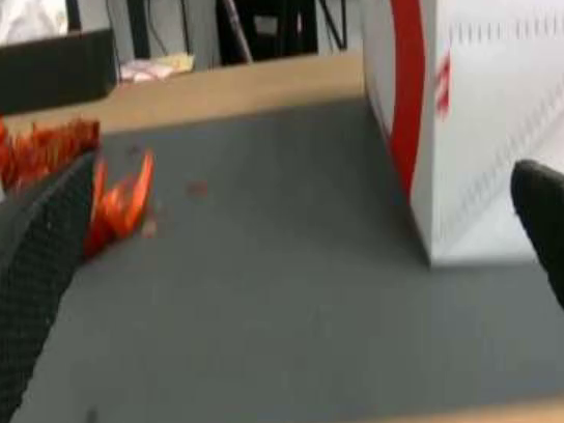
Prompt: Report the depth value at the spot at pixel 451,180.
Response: About 299 mm from the camera.

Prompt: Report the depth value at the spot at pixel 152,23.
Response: About 1767 mm from the camera.

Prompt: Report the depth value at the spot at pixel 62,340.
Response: About 282 mm from the camera.

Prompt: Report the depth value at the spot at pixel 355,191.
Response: About 387 mm from the camera.

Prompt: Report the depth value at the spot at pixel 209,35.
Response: About 2343 mm from the camera.

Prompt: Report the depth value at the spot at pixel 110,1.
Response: About 1184 mm from the camera.

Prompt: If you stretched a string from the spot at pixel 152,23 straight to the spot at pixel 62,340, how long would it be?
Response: About 1627 mm.

